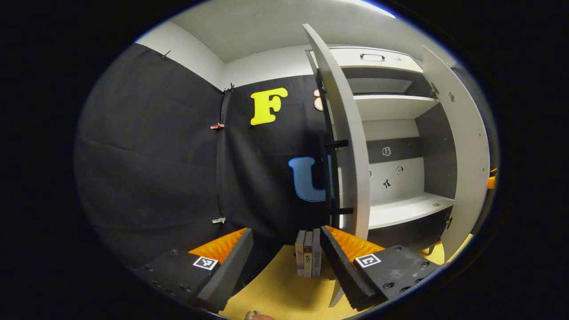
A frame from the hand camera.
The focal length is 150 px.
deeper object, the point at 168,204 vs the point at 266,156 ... the point at 266,156
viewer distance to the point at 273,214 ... 89.7 centimetres
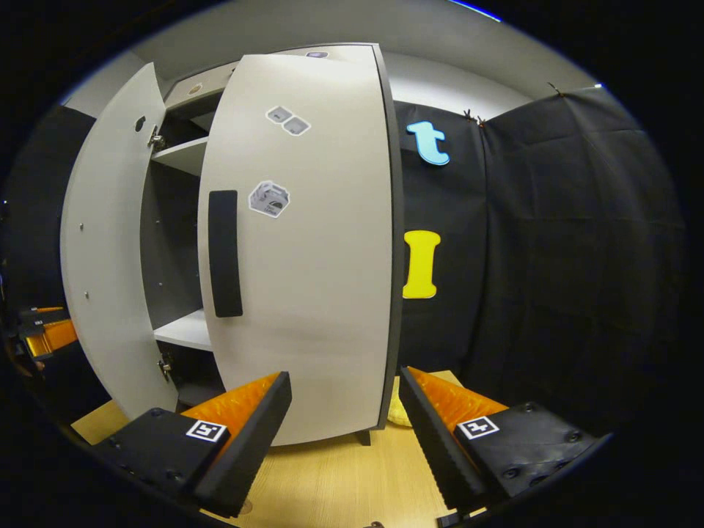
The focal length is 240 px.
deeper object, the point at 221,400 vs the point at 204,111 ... the point at 204,111
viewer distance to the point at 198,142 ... 33.0 centimetres
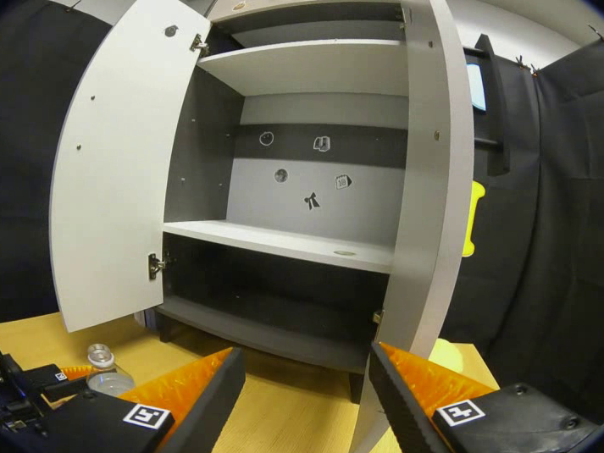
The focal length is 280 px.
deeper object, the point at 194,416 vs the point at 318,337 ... the point at 318,337
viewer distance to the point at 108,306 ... 40.8 centimetres
